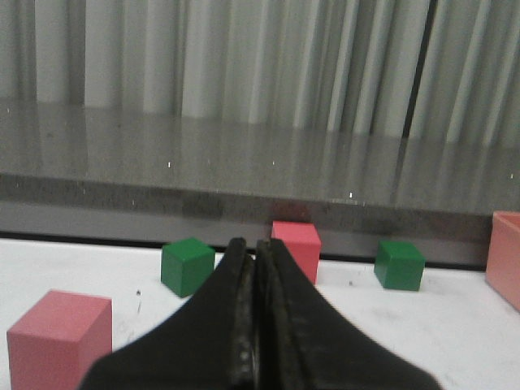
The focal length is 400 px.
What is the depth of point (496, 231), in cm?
56.6
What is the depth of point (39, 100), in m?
1.119
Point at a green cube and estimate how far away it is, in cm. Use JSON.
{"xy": [400, 262], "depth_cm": 53.3}
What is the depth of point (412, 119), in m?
1.213
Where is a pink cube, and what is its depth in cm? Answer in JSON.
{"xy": [54, 343], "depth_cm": 31.4}
